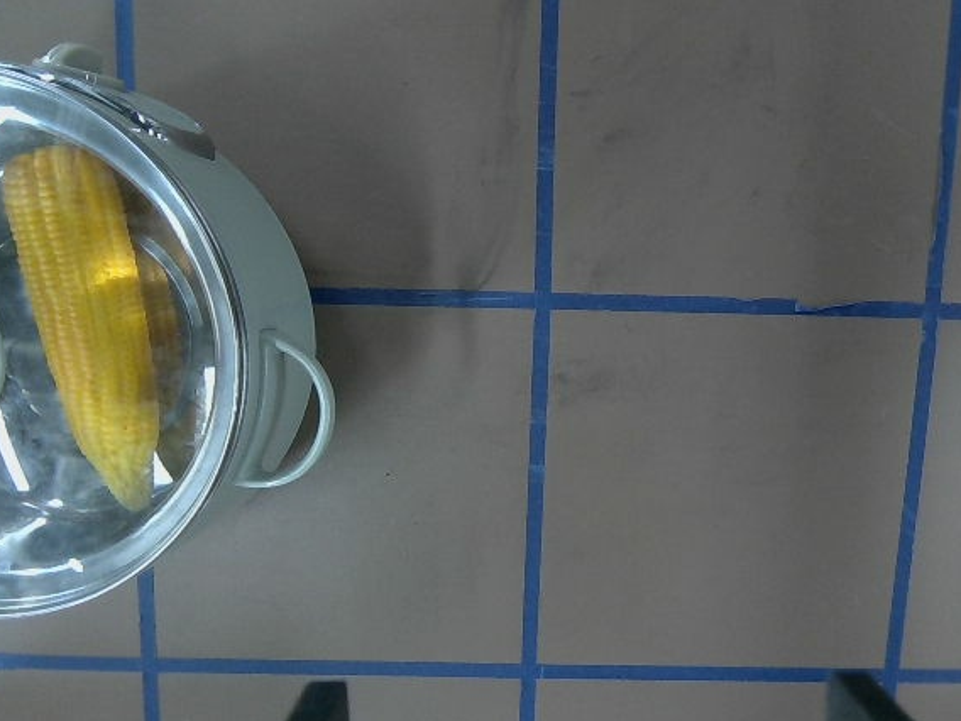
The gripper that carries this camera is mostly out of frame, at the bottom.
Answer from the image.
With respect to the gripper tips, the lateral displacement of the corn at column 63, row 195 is 9 inches left.
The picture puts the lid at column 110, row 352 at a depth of 15 inches.
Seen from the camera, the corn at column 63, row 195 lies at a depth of 14 inches.
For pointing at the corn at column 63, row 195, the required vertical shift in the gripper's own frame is up.
